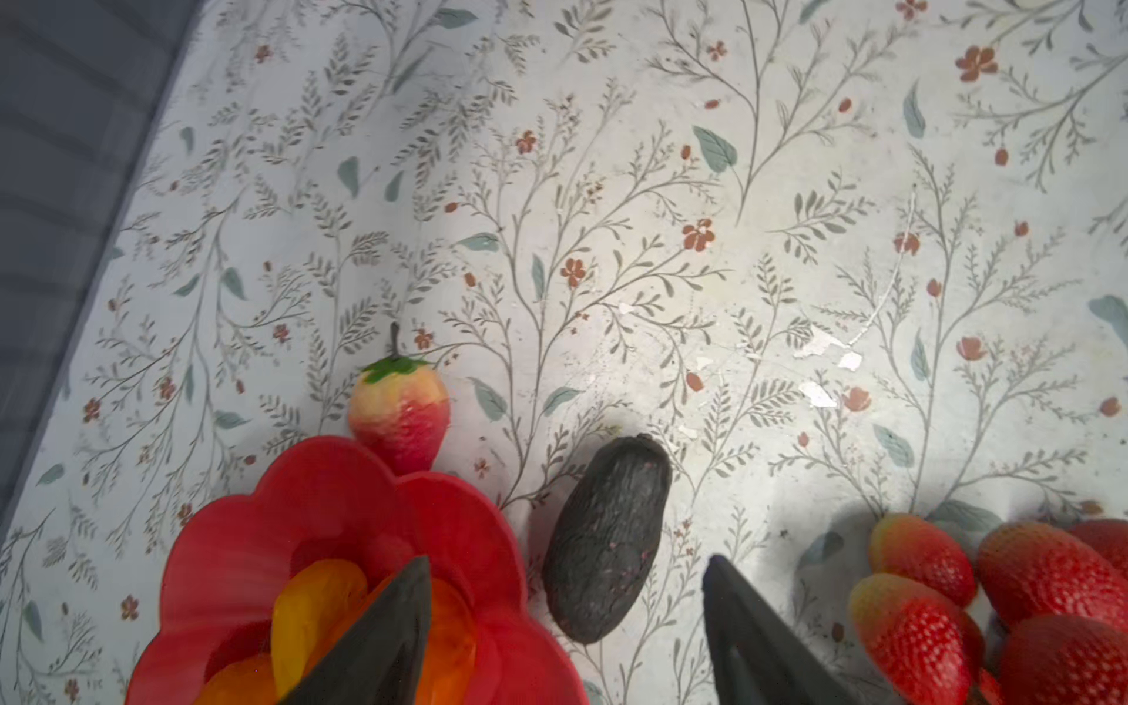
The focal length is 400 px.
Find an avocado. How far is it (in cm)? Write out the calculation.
Location: (608, 524)
Opposite edges: (560, 516), (654, 556)
Size in the image = sqrt((654 - 560)**2 + (556 - 516)**2) = 102 px
True size ~ 4.6 cm
Distance from the camera = focal length * true size / size in the image = 400 * 4.6 / 102 = 18.0 cm
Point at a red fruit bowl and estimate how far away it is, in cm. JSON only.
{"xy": [331, 505], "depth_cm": 23.0}
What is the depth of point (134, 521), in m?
0.292
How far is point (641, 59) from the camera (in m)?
0.251
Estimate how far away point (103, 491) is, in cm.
30.1
